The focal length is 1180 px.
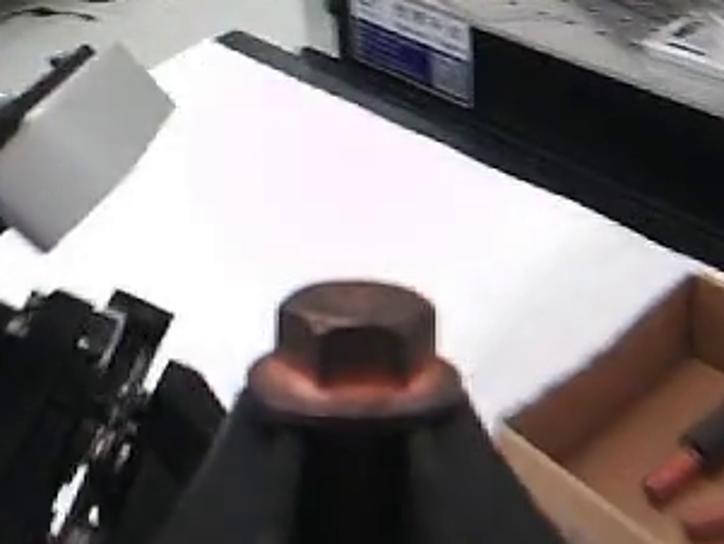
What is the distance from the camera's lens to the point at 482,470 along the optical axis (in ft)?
0.320

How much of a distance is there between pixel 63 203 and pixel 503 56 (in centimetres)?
63.1

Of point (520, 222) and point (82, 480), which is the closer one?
point (82, 480)

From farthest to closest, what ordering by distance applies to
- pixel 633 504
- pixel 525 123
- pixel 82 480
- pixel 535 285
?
1. pixel 525 123
2. pixel 535 285
3. pixel 633 504
4. pixel 82 480

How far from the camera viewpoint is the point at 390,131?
894 millimetres

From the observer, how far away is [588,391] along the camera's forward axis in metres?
0.595

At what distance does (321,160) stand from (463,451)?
2.548 feet

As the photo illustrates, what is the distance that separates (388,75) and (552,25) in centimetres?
16.6

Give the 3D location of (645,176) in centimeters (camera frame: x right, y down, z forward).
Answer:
(19.3, -6.5, 79.9)

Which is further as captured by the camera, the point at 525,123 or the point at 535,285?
the point at 525,123

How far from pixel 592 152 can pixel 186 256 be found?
29.3cm

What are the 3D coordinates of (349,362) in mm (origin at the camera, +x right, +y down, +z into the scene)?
(-1, 8, 102)

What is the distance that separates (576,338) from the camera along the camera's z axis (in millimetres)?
685

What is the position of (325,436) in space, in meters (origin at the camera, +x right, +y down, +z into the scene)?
(-0.003, 0.013, 0.099)

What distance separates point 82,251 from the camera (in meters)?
0.792

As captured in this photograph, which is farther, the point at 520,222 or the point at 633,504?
the point at 520,222

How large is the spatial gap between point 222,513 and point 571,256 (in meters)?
0.675

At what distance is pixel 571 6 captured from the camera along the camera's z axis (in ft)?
2.881

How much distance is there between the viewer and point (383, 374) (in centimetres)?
10.2

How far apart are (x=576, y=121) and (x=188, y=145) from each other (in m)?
0.295

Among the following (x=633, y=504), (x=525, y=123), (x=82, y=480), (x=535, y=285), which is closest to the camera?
(x=82, y=480)

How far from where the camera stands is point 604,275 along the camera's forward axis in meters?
0.731

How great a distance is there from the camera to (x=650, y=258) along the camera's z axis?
742 mm
